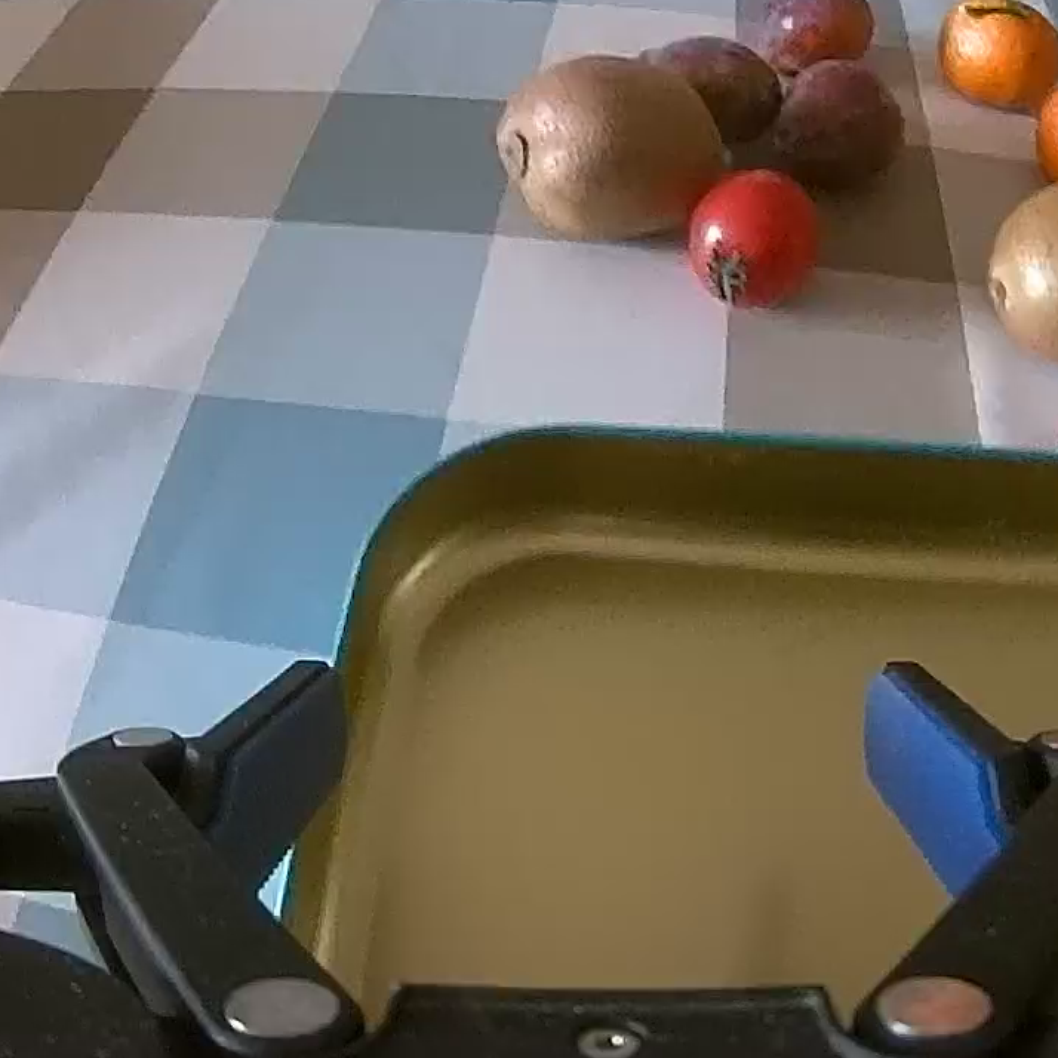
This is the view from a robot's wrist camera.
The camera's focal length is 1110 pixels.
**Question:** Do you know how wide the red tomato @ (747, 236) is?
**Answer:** 1.3 inches

